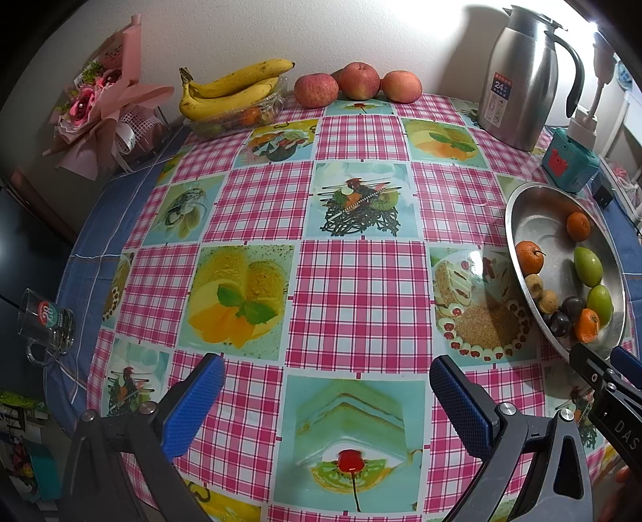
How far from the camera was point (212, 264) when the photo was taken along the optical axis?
24.9 centimetres

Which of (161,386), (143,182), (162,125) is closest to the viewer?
(161,386)

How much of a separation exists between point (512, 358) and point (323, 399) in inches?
6.90

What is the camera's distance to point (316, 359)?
7.75 inches

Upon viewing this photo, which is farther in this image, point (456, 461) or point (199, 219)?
point (199, 219)

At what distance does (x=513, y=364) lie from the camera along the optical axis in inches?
6.60

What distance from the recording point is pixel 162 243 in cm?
27.4

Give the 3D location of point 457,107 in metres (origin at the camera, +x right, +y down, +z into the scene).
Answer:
(0.256, -0.342, 0.337)

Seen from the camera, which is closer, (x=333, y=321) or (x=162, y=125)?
(x=333, y=321)

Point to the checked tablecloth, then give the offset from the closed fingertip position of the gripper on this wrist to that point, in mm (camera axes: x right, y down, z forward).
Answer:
[352, 297], offset (24, -22, 85)

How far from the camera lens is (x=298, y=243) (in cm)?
24.6

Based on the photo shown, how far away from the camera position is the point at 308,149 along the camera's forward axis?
0.998 feet

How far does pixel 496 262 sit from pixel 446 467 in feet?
0.654

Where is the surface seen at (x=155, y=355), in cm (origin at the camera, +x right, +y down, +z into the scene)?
(-18.6, 7.9, 21.4)

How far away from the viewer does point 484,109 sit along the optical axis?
0.276 m

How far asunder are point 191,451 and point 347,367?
169mm

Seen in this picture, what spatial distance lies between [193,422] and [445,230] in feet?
0.846

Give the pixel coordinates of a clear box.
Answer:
[241, 117]

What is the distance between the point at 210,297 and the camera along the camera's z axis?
9.19 inches
